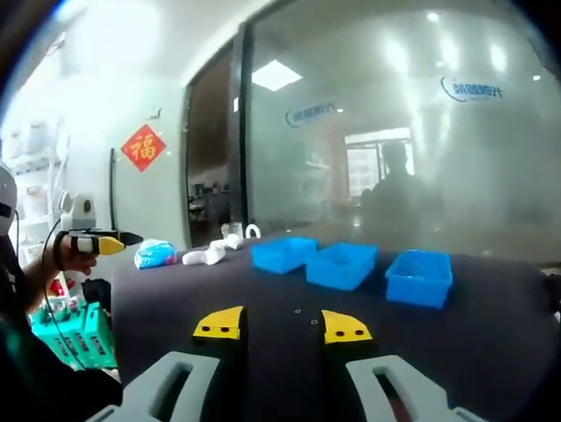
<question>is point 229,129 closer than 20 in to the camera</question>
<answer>no</answer>
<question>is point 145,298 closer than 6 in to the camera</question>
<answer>no</answer>
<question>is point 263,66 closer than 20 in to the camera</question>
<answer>no</answer>
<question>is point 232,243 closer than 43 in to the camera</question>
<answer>yes</answer>
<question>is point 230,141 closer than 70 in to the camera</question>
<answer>yes</answer>
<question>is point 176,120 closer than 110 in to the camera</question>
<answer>yes</answer>
